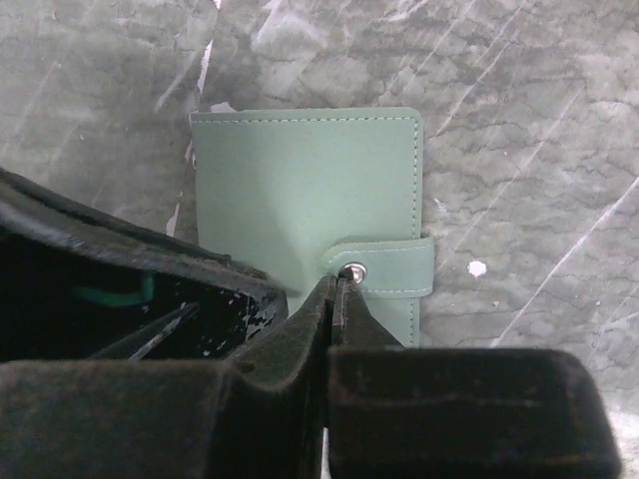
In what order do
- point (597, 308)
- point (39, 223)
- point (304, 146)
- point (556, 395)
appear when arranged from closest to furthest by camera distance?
point (556, 395) < point (39, 223) < point (304, 146) < point (597, 308)

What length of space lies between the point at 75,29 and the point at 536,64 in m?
0.16

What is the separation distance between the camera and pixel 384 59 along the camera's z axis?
150 mm

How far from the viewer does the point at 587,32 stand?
0.15 m

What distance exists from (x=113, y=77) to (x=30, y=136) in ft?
0.12

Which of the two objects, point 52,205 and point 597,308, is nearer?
point 52,205

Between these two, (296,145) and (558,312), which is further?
(558,312)

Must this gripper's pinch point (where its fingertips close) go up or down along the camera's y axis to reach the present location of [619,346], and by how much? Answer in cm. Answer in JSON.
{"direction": "down", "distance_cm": 2.8}

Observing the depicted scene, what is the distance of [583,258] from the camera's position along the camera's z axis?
6.52 inches

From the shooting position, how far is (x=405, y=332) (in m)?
0.16

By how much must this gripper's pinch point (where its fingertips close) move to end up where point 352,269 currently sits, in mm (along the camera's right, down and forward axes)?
(5, -7, 6)

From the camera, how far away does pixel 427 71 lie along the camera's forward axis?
0.495 feet

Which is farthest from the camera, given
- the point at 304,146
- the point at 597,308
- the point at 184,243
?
the point at 597,308

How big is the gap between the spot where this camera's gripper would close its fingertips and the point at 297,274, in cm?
1.8

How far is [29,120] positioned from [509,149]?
0.17m

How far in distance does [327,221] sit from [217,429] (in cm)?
12.1

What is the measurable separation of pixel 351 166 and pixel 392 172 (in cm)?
1.4

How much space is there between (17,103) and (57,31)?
0.03 metres

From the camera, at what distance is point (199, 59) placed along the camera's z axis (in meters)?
0.15

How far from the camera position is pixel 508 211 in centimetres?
16.2

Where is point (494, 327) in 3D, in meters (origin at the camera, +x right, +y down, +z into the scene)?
(0.072, 0.036, 0.173)

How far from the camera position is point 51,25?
0.491 feet

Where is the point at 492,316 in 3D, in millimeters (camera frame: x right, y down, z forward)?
(71, 32, 172)

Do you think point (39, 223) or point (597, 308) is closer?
point (39, 223)

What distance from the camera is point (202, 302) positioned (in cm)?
11.5

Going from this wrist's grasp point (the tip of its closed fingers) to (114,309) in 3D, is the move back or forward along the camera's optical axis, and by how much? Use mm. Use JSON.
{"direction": "back", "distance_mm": 51}

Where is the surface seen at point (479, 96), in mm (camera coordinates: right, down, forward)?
(58, -52, 152)
